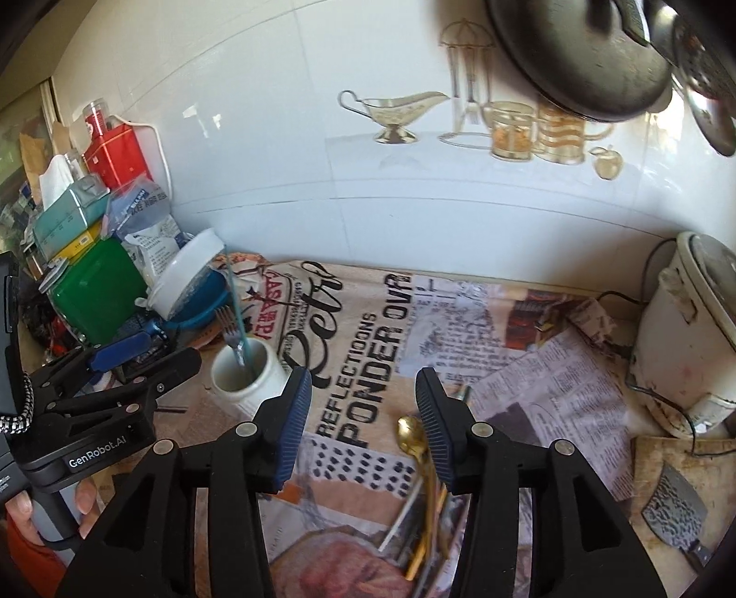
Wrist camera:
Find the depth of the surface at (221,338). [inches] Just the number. 18.4
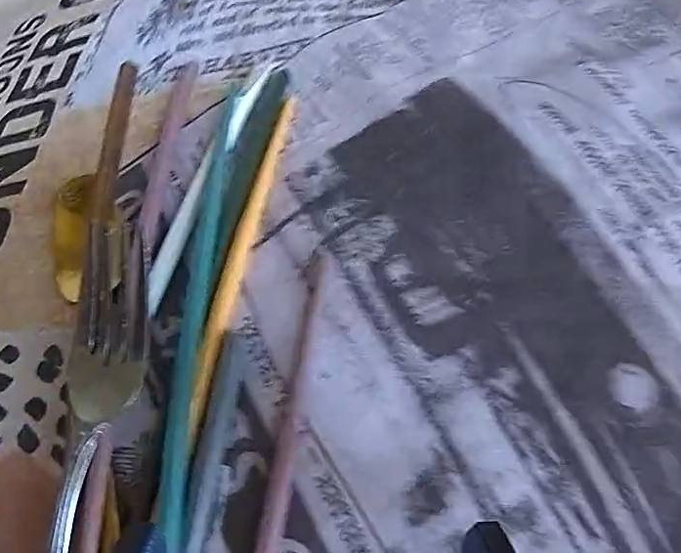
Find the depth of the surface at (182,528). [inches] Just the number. 5.8
